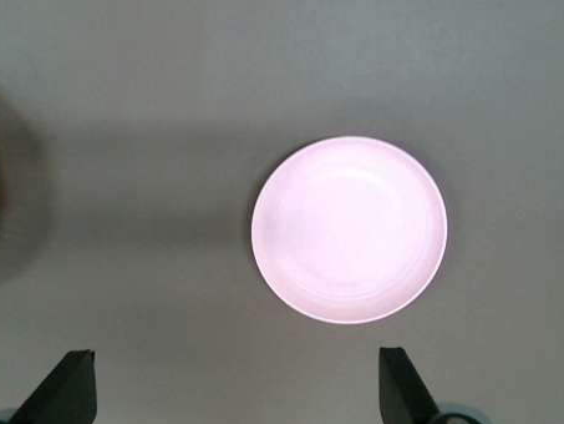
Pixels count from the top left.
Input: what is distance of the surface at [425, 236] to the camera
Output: About 50.2 cm
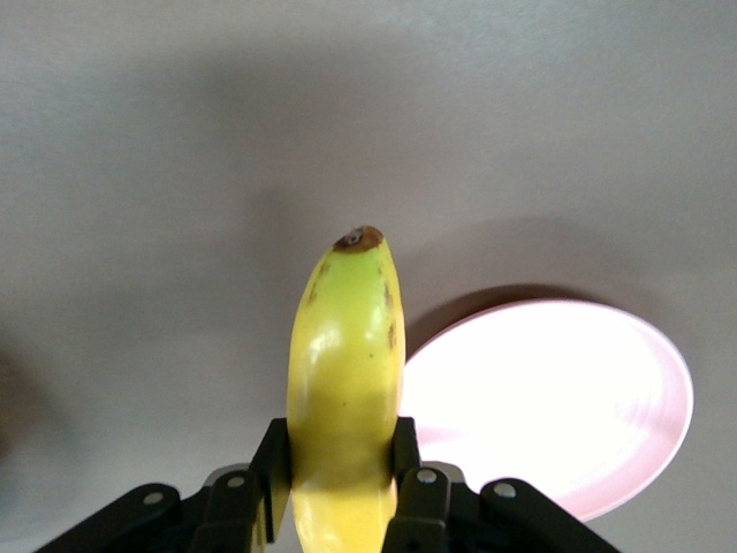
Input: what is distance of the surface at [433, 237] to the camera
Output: About 24.7 cm
